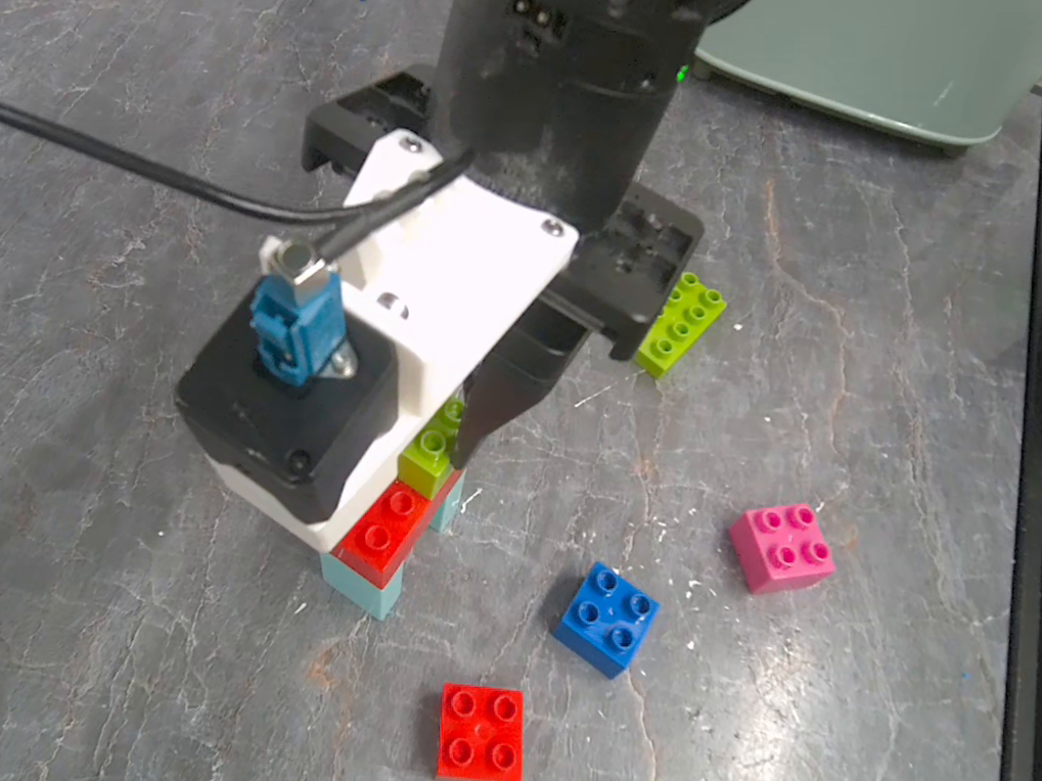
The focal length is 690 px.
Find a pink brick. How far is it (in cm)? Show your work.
Position in the image: (781, 547)
Edges: (740, 562), (821, 534)
Size in pixels = √((821 − 740)² + (562 − 534)²) = 86 px
Physical size ≈ 3.8 cm
Distance = focal length × physical size ÷ size in pixels = 690 × 3.8 ÷ 86 = 30.5 cm
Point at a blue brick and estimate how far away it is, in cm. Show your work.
Position in the image: (612, 614)
Edges: (582, 658), (633, 586)
Size in pixels = √((633 − 582)² + (658 − 586)²) = 88 px
Physical size ≈ 3.6 cm
Distance = focal length × physical size ÷ size in pixels = 690 × 3.6 ÷ 88 = 28.2 cm
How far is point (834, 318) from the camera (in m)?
0.40
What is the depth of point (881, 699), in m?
0.30
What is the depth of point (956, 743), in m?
0.29
